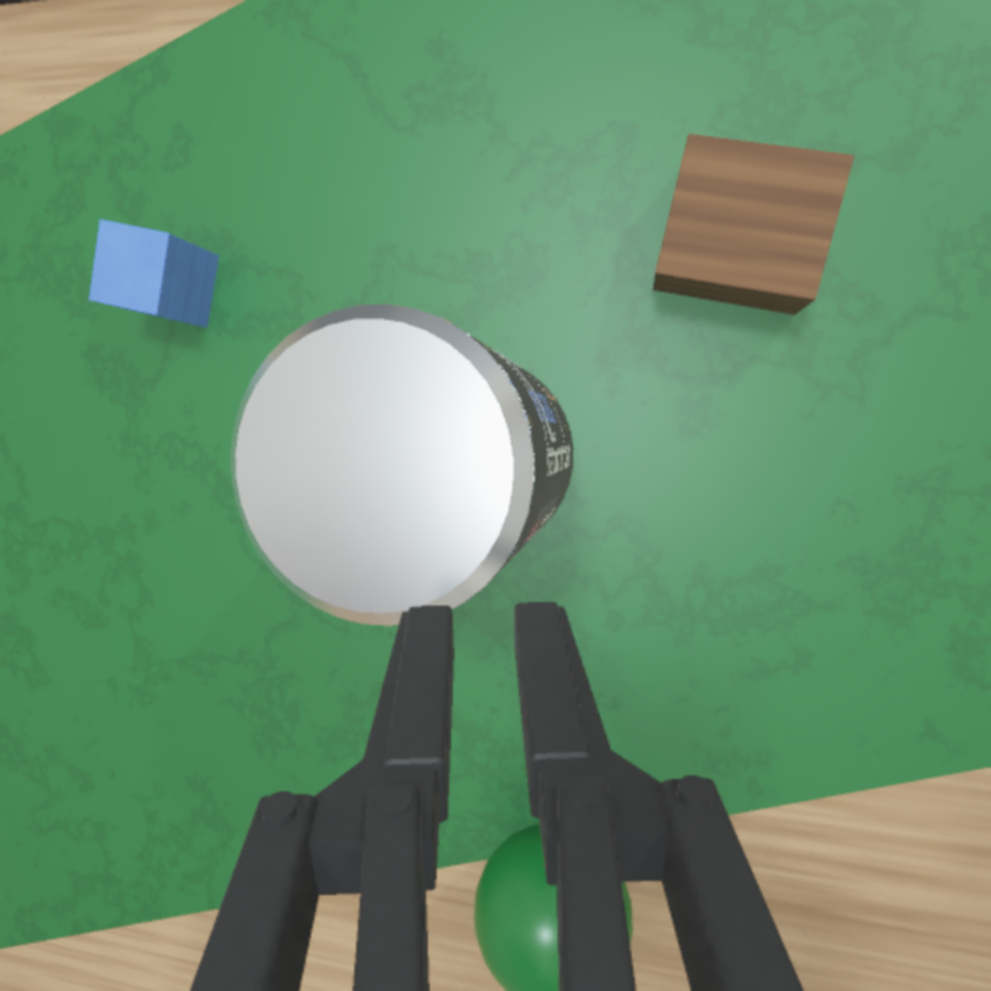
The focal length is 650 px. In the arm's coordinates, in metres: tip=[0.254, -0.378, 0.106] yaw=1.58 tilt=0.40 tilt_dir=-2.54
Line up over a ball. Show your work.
Ball: at (521, 915)
Spot straight below the gripper: (552, 540)
Error right in the picture ≈ -0.007 m
Error up in the picture ≈ -0.115 m
Picture right, in the arm's axes = (cos(yaw), sin(yaw)) = (cos(1.58), sin(1.58)) = (-0.009, 1.000)
Picture up, in the arm's axes = (-sin(yaw), cos(yaw)) = (-1.000, -0.009)
Move = error right * picture right + error up * picture up = -0.007 * (-0.009, 1.000) + (-0.115) * (-1.000, -0.009) = (0.115, -0.006) m
New position = tip + move = (0.254, -0.378) + (0.115, -0.006) = (0.369, -0.384) m
Length of the move = sqrt(0.115^2 + (-0.006)^2) = 0.115 m
Lined up to begin with (within 0.02 m)? 0.115 >= 0.02, so no
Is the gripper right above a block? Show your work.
Block: at (751, 223)
Spot straight below the gripper: (552, 540)
Error right in the picture ≈ 0.067 m
Error up in the picture ≈ 0.103 m
Picture right, in the arm's axes = (cos(yaw), sin(yaw)) = (cos(1.58), sin(1.58)) = (-0.009, 1.000)
Picture up, in the arm's axes = (-sin(yaw), cos(yaw)) = (-1.000, -0.009)
Move = error right * picture right + error up * picture up = 0.067 * (-0.009, 1.000) + 0.103 * (-1.000, -0.009) = (-0.104, 0.066) m
New position = tip + move = (0.254, -0.378) + (-0.104, 0.066) = (0.150, -0.312) m
Length of the move = sqrt((-0.104)^2 + 0.066^2) = 0.123 m
Lined up (within 0.02 m)? 0.123 >= 0.02, so no
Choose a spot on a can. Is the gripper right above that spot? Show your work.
Can: at (393, 462)
Spot straight below the gripper: (552, 540)
Error right in the picture ≈ -0.022 m
Error up in the picture ≈ 0.034 m
Picture right, in the arm's axes = (cos(yaw), sin(yaw)) = (cos(1.58), sin(1.58)) = (-0.009, 1.000)
Picture up, in the arm's axes = (-sin(yaw), cos(yaw)) = (-1.000, -0.009)
Move = error right * picture right + error up * picture up = -0.022 * (-0.009, 1.000) + 0.034 * (-1.000, -0.009) = (-0.034, -0.022) m
New position = tip + move = (0.254, -0.378) + (-0.034, -0.022) = (0.220, -0.400) m
Length of the move = sqrt((-0.034)^2 + (-0.022)^2) = 0.040 m
Lined up (within 0.02 m)? 0.040 >= 0.02, so no
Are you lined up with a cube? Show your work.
Cube: at (153, 273)
Spot straight below the gripper: (552, 540)
Error right in the picture ≈ -0.144 m
Error up in the picture ≈ 0.104 m
Picture right, in the arm's axes = (cos(yaw), sin(yaw)) = (cos(1.58), sin(1.58)) = (-0.009, 1.000)
Picture up, in the arm's axes = (-sin(yaw), cos(yaw)) = (-1.000, -0.009)
Move = error right * picture right + error up * picture up = -0.144 * (-0.009, 1.000) + 0.104 * (-1.000, -0.009) = (-0.103, -0.145) m
New position = tip + move = (0.254, -0.378) + (-0.103, -0.145) = (0.151, -0.523) m
Length of the move = sqrt((-0.103)^2 + (-0.145)^2) = 0.178 m
Lined up (within 0.02 m)? 0.178 >= 0.02, so no
